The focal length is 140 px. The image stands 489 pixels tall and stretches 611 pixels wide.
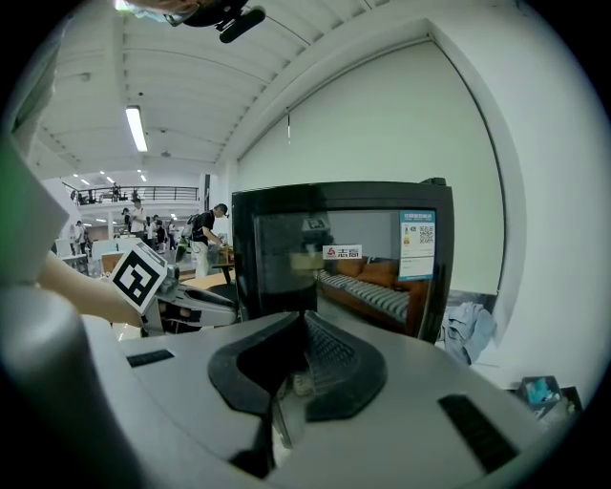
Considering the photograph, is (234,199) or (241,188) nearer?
(234,199)

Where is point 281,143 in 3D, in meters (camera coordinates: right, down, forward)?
(-0.326, -1.257, 1.629)

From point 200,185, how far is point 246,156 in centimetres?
581.0

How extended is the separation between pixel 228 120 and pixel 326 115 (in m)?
1.835

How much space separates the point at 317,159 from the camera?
1.260m

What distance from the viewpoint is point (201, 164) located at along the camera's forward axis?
291.6cm

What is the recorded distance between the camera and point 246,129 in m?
1.837

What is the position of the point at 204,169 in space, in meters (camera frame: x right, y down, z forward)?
(-2.595, -1.841, 3.003)

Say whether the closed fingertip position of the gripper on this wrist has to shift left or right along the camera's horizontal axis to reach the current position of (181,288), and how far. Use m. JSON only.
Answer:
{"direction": "left", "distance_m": 0.203}

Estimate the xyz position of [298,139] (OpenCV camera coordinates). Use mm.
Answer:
(-92, -1134, 1410)

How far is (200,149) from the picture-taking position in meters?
2.397

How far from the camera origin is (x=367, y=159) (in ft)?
3.087

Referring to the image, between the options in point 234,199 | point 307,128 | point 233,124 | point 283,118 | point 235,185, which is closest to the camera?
point 234,199

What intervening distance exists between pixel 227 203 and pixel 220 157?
131.7 centimetres

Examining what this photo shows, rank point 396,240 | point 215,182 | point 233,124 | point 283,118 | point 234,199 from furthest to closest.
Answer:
point 215,182 > point 233,124 > point 283,118 > point 234,199 > point 396,240

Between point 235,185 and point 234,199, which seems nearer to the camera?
point 234,199

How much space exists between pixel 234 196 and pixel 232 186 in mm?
3077

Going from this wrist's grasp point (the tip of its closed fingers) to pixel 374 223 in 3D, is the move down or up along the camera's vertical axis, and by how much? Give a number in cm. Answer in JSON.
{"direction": "up", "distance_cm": 8.1}

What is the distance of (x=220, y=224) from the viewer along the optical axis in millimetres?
3227

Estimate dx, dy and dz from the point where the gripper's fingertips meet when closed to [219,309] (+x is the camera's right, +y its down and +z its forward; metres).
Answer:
(-0.125, 0.050, 0.079)

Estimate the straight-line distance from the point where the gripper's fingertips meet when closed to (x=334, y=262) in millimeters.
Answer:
123

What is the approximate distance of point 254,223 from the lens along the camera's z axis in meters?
0.225

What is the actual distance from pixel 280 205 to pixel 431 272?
268 millimetres

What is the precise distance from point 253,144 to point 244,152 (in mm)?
388

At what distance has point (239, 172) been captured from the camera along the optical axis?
2.677 m

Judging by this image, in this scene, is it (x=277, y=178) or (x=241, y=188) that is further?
(x=241, y=188)

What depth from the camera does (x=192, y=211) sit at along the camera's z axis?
6.185 m
